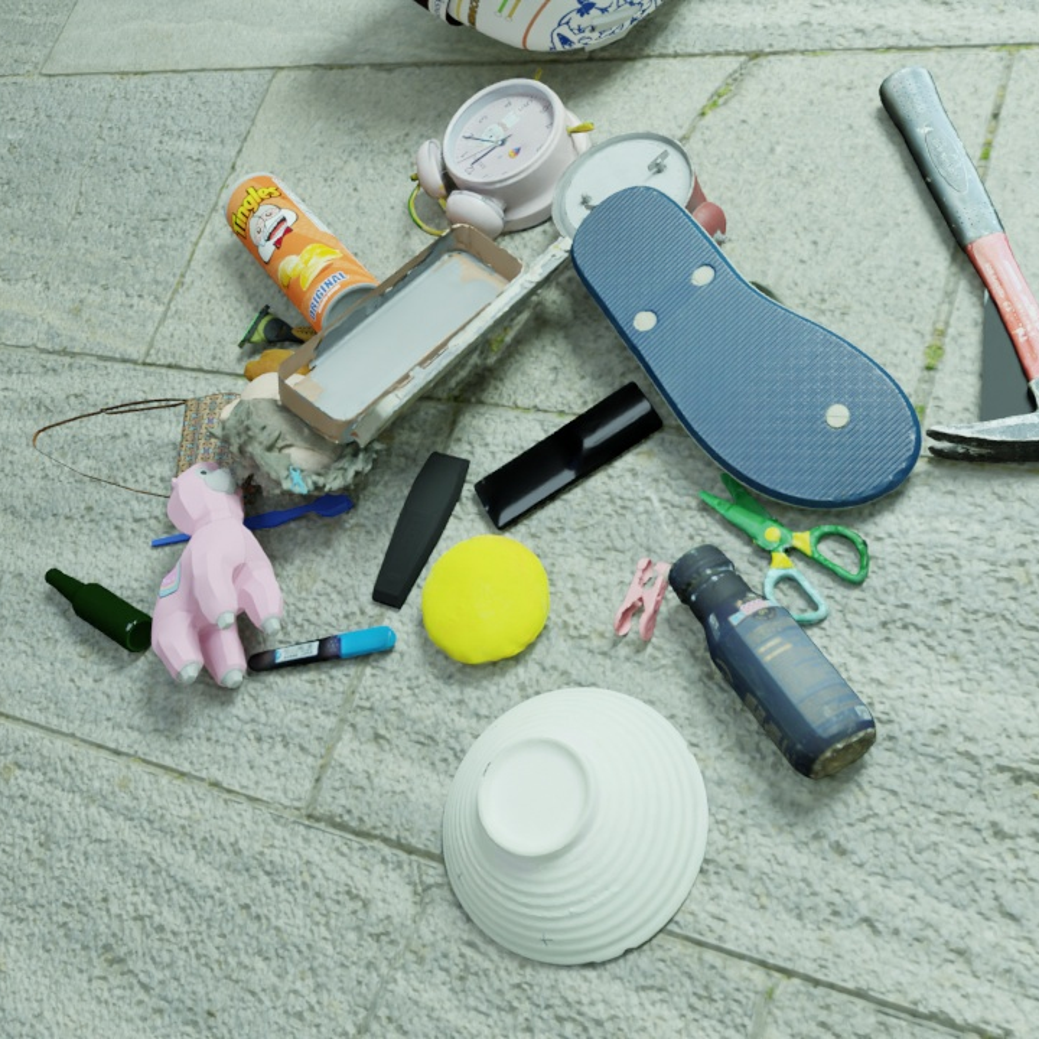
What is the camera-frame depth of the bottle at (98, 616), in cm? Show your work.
Edge pixels: (45, 572), (151, 642)
Real size parallel to the image plane ~ 10.3 cm
Size in the image = sqrt((151 - 45)**2 + (642 - 572)**2) = 127 px
Focal length ~ 1320 px
Depth = focal length * real size / size in the image = 1320 * 10.3 / 127 = 107.1 cm
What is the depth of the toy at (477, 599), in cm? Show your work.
Edge pixels: (483, 534), (483, 664)
Real size parallel to the image plane ~ 9.0 cm
Size in the image = 664 - 534 = 130 px
Depth = focal length * real size / size in the image = 1320 * 9.0 / 130 = 91.4 cm
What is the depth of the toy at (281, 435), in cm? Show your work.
Edge pixels: (227, 405), (352, 488)
Real size parallel to the image plane ~ 11.6 cm
Size in the image = sqrt((352 - 227)**2 + (488 - 405)**2) = 150 px
Depth = focal length * real size / size in the image = 1320 * 11.6 / 150 = 102.1 cm
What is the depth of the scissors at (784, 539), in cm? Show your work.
Edge pixels: (721, 475), (864, 581)
Real size parallel to the image plane ~ 11.6 cm
Size in the image = sqrt((864 - 721)**2 + (581 - 475)**2) = 178 px
Depth = focal length * real size / size in the image = 1320 * 11.6 / 178 = 86.0 cm
